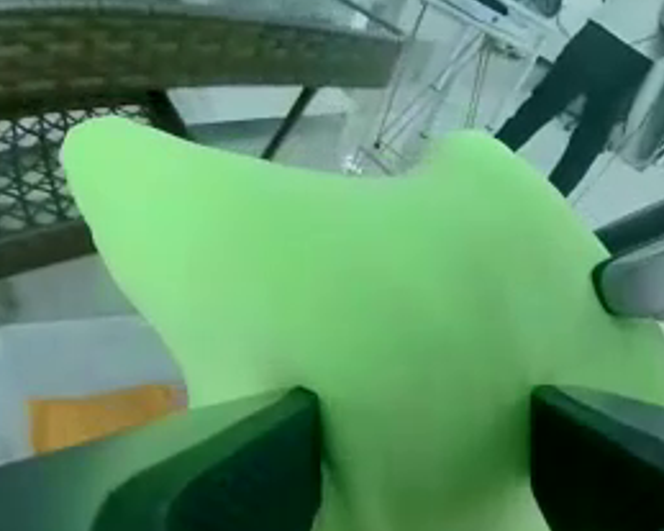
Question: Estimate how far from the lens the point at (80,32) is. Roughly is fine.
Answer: 21 cm.

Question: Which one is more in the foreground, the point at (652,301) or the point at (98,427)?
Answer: The point at (652,301).

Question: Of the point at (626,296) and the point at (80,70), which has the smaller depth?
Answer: The point at (626,296).

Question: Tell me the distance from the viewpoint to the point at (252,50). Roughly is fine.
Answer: 30 cm.

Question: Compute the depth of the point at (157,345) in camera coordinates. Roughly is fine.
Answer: 54 cm.

